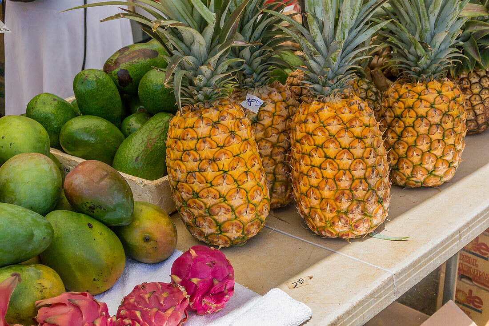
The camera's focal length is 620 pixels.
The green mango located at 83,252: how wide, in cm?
9 centimeters

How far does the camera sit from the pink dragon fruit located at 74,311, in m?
0.72 meters

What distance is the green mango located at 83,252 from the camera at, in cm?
82 centimeters

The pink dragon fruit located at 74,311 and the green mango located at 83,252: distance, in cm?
12 centimeters

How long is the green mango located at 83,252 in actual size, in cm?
13 centimeters

